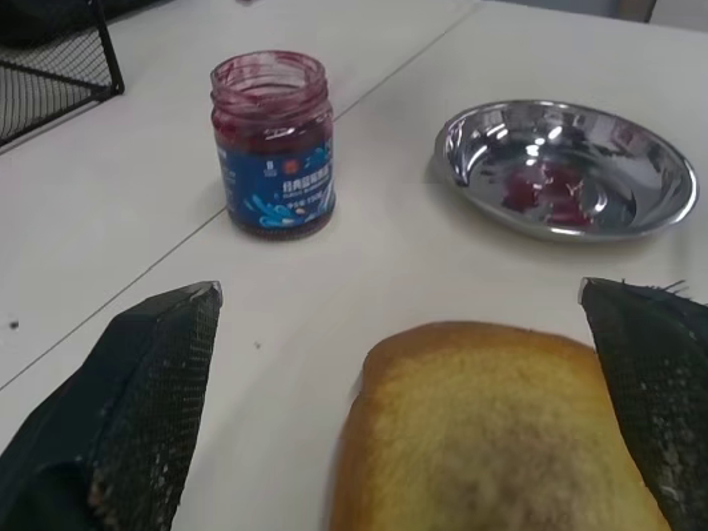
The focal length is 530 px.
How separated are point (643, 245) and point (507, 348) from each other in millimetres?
128

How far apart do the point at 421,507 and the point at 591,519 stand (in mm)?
48

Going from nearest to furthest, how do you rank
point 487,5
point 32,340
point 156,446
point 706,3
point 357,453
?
point 156,446, point 357,453, point 32,340, point 487,5, point 706,3

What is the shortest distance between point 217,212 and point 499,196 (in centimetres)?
15.9

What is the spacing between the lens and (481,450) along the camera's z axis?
16.7 centimetres

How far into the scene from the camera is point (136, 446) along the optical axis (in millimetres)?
65

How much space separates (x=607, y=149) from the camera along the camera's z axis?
318 millimetres

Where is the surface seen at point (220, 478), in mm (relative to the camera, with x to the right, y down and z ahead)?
(-46, 73, 182)

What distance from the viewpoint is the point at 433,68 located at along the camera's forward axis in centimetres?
44.7

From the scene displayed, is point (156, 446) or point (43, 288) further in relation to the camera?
point (43, 288)

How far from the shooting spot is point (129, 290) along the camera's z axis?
0.249 m

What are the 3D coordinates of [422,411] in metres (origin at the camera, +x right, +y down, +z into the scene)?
(0.023, 0.049, 0.177)

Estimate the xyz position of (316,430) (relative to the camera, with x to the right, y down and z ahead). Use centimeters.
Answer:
(-1.4, 6.1, 19.6)

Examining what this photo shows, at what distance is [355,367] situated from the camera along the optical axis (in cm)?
21.7

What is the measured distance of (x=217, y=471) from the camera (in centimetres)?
18.4

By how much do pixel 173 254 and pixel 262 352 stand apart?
81 millimetres

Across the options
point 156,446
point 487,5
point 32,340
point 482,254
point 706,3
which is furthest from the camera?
point 706,3

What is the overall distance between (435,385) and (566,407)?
0.145 ft

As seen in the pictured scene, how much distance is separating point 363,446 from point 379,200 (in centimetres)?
16.5

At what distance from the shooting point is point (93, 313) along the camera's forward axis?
0.239m

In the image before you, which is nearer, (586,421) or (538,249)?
(586,421)

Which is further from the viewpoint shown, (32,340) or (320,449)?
(32,340)

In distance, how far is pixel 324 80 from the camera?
9.53 inches
